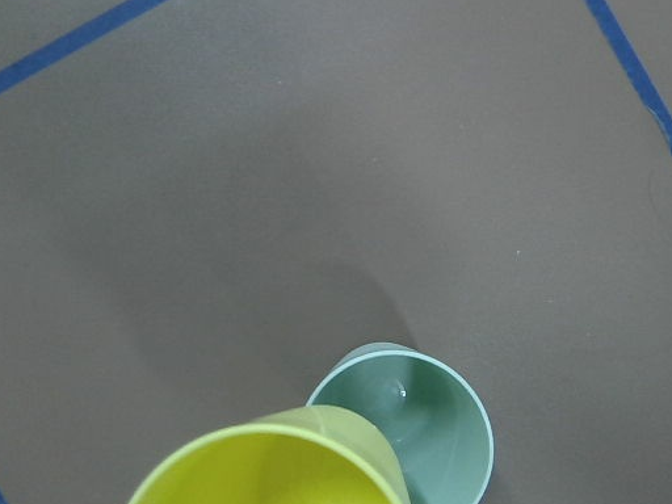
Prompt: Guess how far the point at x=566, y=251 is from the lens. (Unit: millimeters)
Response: Close to 322 millimeters.

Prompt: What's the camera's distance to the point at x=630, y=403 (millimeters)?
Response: It's about 321 millimeters away.

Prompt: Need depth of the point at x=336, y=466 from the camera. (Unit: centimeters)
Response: The camera is 22.1 centimeters from the point at x=336, y=466.

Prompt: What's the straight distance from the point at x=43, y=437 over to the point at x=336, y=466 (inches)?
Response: Roughly 7.3 inches in a straight line.

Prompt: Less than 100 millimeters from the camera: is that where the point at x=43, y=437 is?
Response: No.

